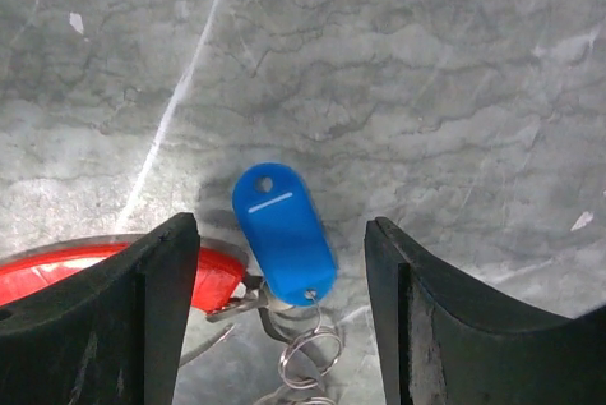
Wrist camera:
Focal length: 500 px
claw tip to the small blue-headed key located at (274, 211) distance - 5 millimetres
